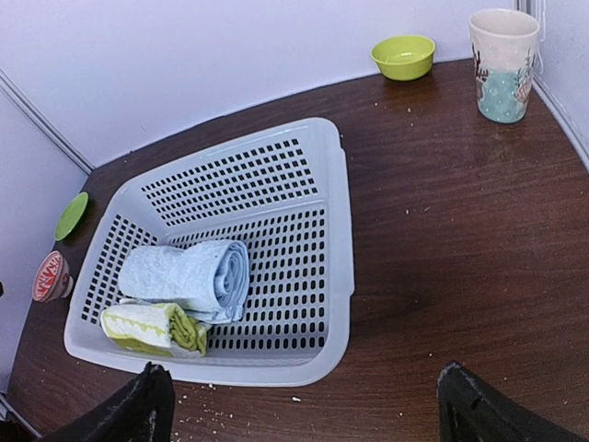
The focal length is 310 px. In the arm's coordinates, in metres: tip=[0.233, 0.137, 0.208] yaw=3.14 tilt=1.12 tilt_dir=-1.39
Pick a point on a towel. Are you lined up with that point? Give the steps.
Towel: at (203, 278)
Going straight down, the gripper lands at: (385, 407)
Gap right in the picture ≈ -0.161 m
Gap up in the picture ≈ 0.134 m
Picture right, in the arm's axes = (cos(yaw), sin(yaw)) = (cos(3.14), sin(3.14)) = (-1.000, 0.002)
Picture up, in the arm's axes = (-sin(yaw), cos(yaw)) = (-0.002, -1.000)
Move = gap right × picture right + gap up × picture up = -0.161 × (-1.000, 0.002) + 0.134 × (-0.002, -1.000) = (0.161, -0.134) m
Goal = tip + move = (0.233, 0.137) + (0.161, -0.134) = (0.394, 0.003) m
Distance to move = √(0.161² + (-0.134)²) = 0.209 m
Lined up (within 0.02 m)? 0.209 ≥ 0.02, so no
